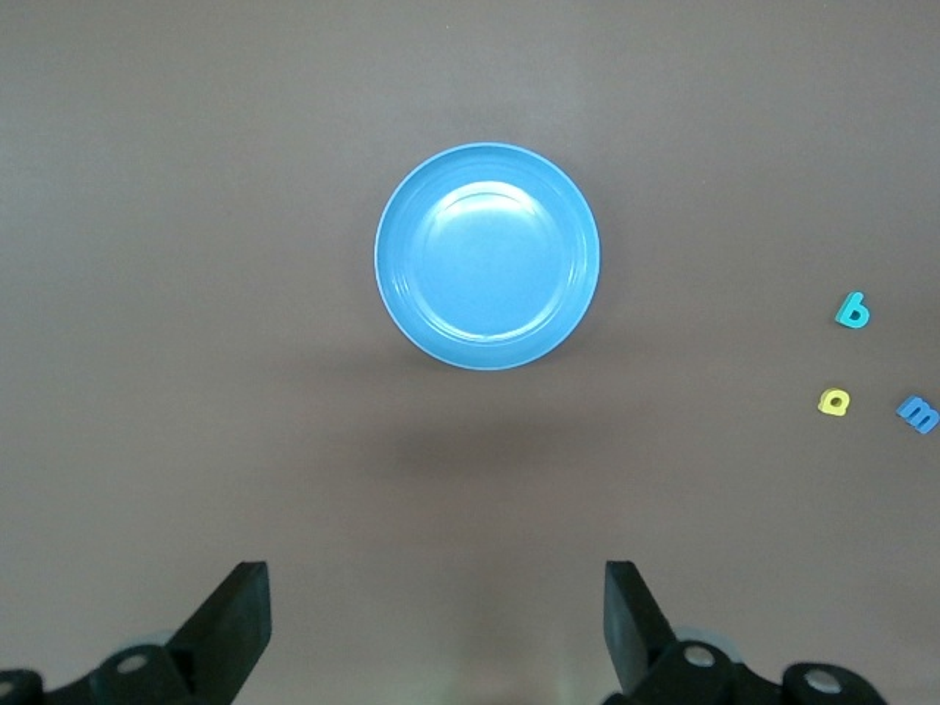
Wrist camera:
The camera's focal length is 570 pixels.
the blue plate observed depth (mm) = 515
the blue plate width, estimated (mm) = 196
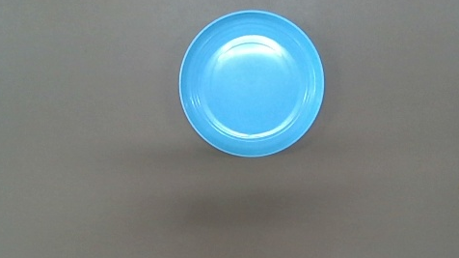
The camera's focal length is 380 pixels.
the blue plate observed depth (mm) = 525
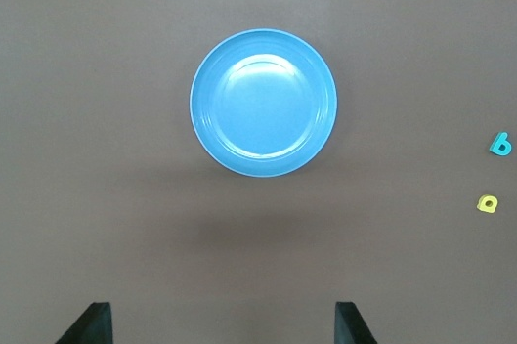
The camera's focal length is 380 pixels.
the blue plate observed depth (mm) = 524
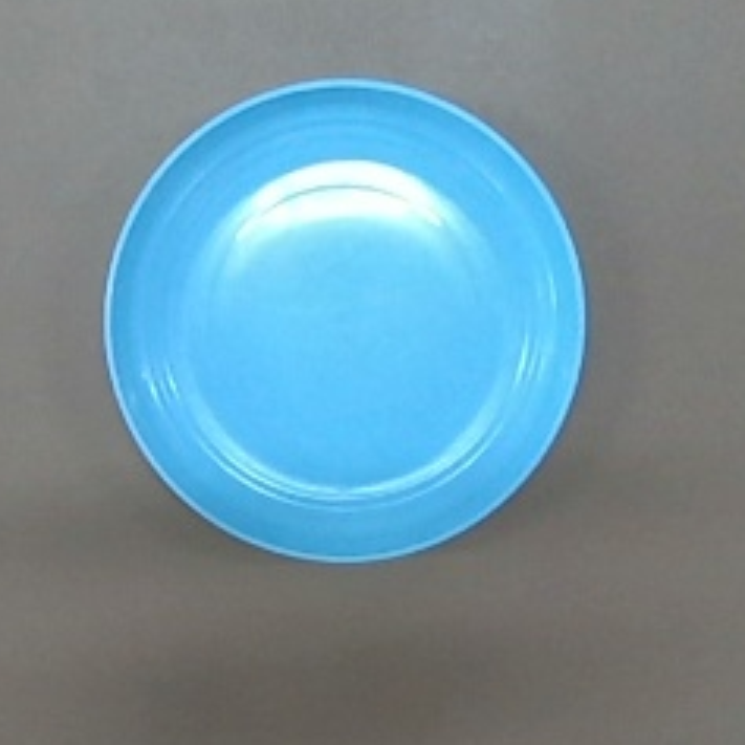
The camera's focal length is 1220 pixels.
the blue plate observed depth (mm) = 515
